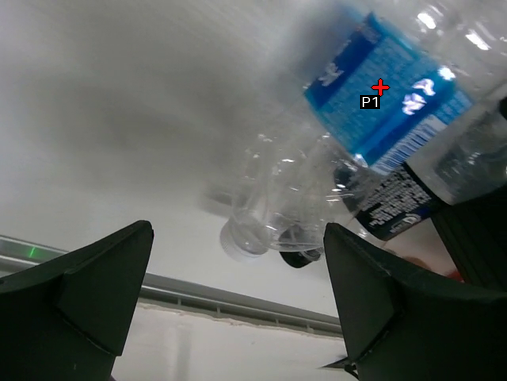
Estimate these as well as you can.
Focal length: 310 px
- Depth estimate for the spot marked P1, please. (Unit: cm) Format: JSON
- {"result_cm": 12.3}
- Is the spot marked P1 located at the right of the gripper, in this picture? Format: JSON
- {"result": true}
